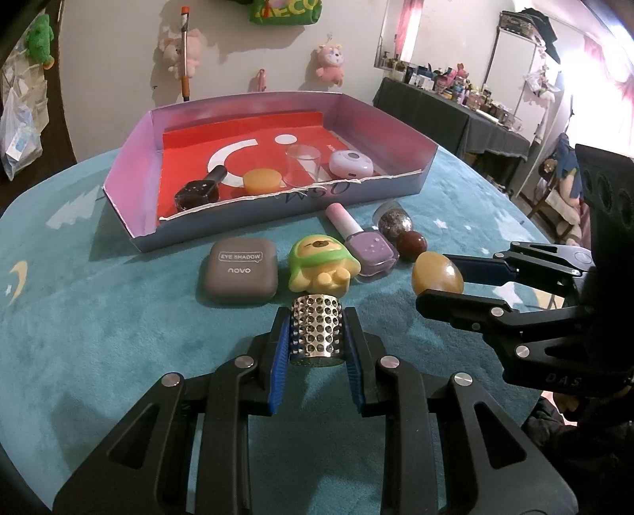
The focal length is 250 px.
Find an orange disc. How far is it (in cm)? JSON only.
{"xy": [260, 181], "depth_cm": 21.5}
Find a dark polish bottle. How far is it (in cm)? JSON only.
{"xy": [198, 192], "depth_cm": 18.7}
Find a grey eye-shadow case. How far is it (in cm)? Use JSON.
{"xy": [240, 271], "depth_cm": 14.8}
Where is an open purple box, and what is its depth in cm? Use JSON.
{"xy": [130, 174], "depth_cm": 16.7}
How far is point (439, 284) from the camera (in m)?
0.128
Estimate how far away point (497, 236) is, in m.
0.246
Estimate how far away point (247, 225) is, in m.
0.197
